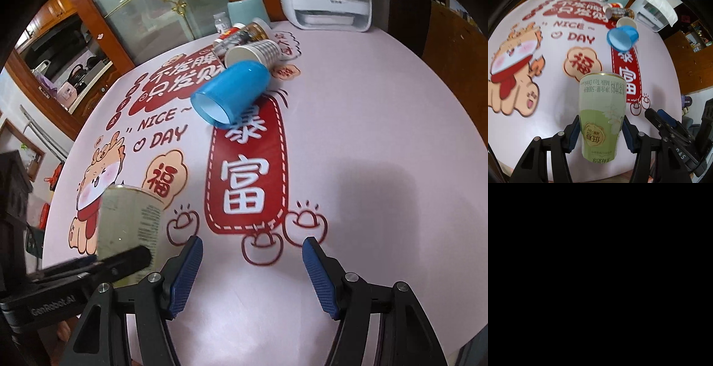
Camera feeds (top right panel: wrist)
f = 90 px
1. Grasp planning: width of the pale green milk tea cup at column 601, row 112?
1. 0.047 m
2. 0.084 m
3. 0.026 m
1.
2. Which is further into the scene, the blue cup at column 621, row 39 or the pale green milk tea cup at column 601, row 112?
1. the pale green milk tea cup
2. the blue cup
2.
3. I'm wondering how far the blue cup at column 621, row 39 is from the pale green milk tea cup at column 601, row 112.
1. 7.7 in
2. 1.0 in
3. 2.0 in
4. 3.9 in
1.
